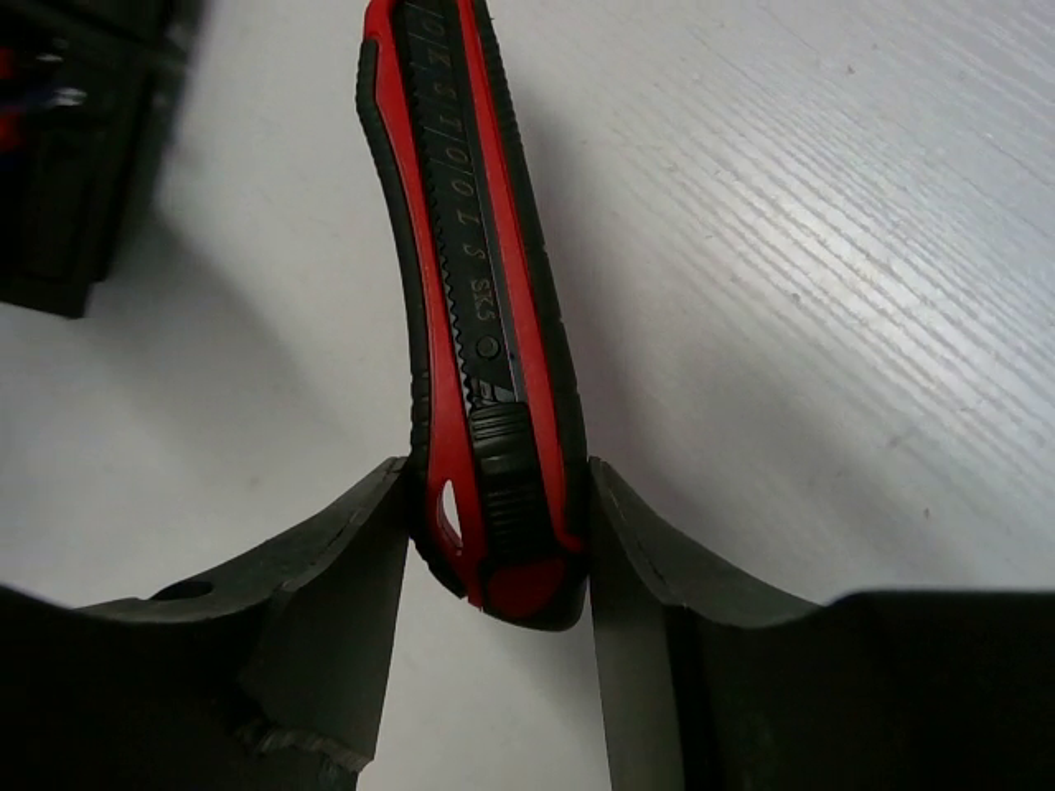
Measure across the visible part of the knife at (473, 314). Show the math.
Real size ≈ 3.2 cm
Opposite edges: (407, 322), (558, 304)
Size in pixels = √((558 − 407)² + (322 − 304)²) = 152 px
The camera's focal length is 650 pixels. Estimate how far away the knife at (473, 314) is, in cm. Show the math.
Depth = focal length × real size ÷ size in pixels = 650 × 3.2 ÷ 152 = 13.7 cm
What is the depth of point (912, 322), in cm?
18.0
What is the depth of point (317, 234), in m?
0.258
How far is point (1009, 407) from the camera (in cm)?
17.2
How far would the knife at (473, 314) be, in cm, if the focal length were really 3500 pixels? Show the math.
Depth = focal length × real size ÷ size in pixels = 3500 × 3.2 ÷ 152 = 73.7 cm
